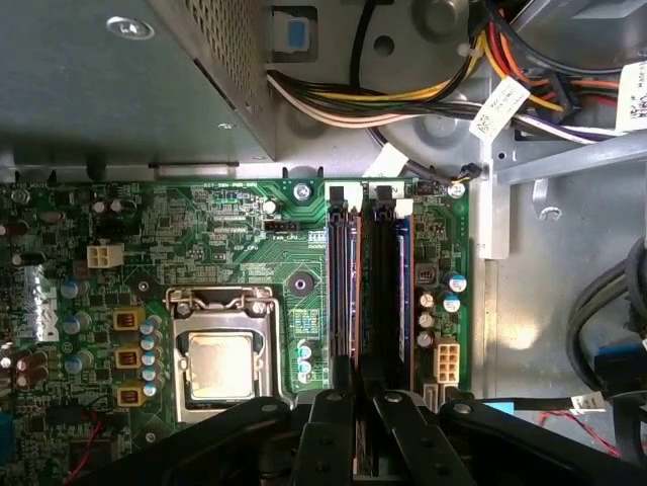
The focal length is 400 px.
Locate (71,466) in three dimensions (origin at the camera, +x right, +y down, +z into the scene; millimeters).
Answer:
(-125, 108, 196)

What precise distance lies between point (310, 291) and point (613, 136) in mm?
146

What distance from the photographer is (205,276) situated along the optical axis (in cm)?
18.9

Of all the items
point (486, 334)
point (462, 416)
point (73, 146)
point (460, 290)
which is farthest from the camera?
point (486, 334)

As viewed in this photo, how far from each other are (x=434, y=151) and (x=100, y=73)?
0.156m

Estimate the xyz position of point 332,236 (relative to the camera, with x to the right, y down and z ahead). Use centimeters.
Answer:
(0.3, -0.5, 17.0)

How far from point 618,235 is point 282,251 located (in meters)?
0.175

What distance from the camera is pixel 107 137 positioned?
0.133 m

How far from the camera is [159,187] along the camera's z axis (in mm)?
187

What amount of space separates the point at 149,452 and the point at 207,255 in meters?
0.114

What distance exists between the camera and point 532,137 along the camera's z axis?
0.621 ft

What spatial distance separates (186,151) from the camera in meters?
0.161

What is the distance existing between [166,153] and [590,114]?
18.8 centimetres

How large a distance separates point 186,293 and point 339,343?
0.246 feet

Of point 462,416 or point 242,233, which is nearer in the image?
point 462,416

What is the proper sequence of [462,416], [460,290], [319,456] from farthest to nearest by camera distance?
[460,290]
[462,416]
[319,456]

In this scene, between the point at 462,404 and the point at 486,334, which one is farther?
the point at 486,334

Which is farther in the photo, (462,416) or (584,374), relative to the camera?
(584,374)

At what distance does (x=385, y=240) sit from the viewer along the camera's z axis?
0.551 ft

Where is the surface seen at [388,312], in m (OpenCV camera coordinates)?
(0.028, 0.029, 0.176)

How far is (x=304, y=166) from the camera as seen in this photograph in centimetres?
19.5

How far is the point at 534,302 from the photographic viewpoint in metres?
0.209

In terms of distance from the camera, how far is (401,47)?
7.58 inches
